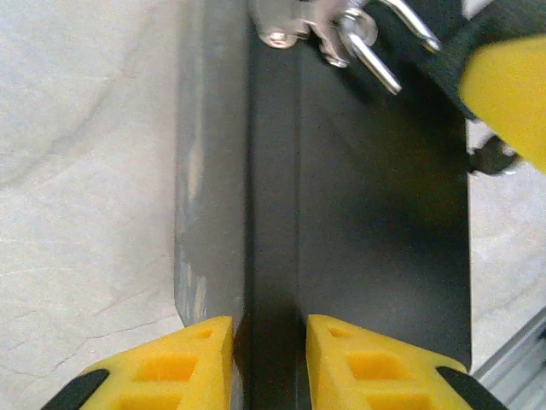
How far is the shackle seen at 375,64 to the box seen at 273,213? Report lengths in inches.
About 2.2 in
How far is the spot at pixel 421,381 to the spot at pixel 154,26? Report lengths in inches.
About 11.1 in
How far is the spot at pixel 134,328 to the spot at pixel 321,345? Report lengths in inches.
About 8.2 in
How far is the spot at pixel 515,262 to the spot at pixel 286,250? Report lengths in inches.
About 15.6 in
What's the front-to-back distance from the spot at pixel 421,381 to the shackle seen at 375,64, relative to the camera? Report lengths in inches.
About 1.7 in
